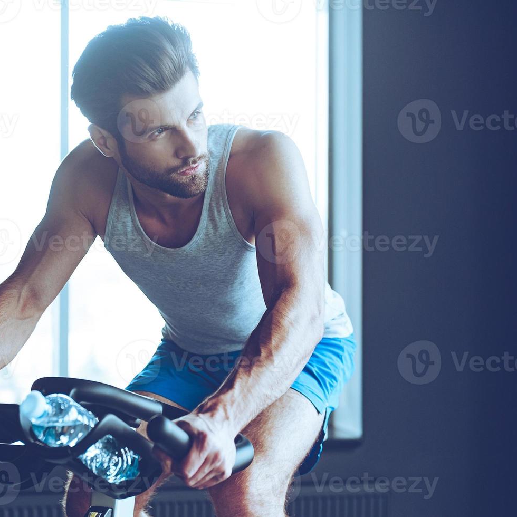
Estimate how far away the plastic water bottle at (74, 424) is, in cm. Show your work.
Endpoints: (23, 399), (135, 478)
Real span ≈ 15.8 cm
Span in the image = sqrt((135 - 23)^2 + (478 - 399)^2) = 137 px
Focal length ≈ 680 px
Depth = focal length * real span / span in the image = 680 * 15.8 / 137 = 78.4 cm
